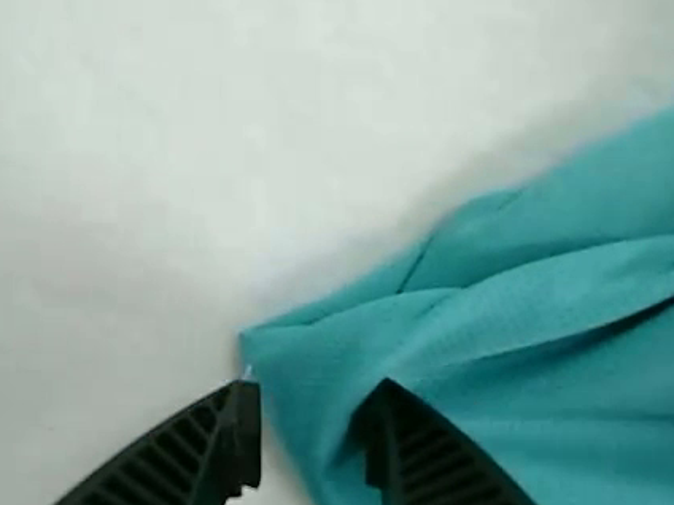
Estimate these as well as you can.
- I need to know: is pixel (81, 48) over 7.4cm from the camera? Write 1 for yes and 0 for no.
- 1
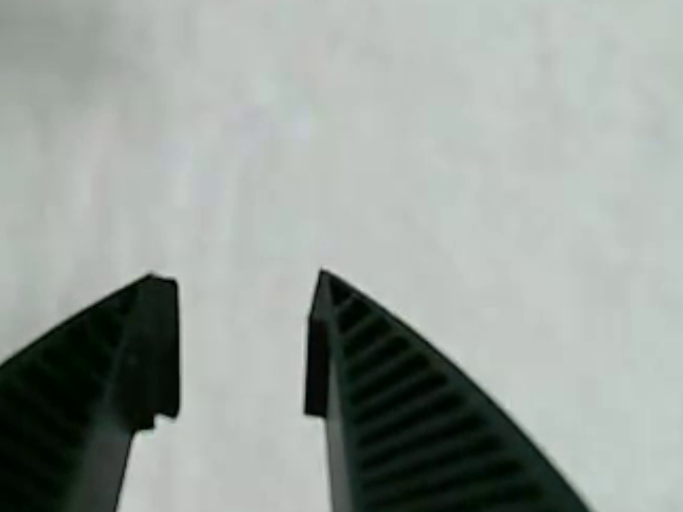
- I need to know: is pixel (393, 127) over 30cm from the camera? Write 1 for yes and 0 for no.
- 0
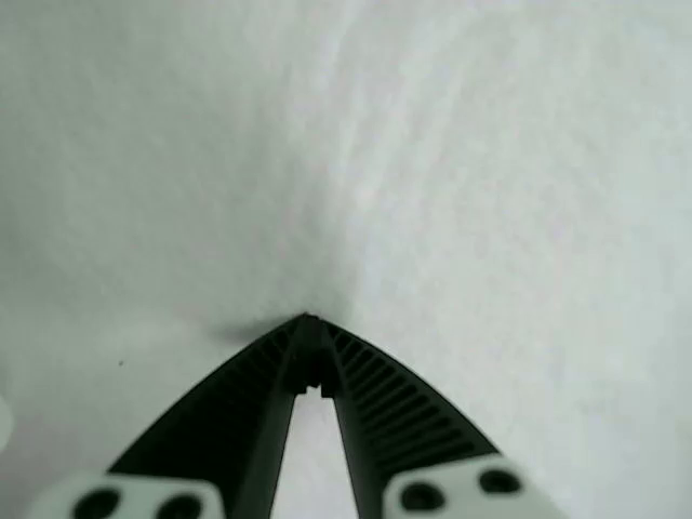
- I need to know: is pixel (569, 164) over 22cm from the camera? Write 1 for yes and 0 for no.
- 0
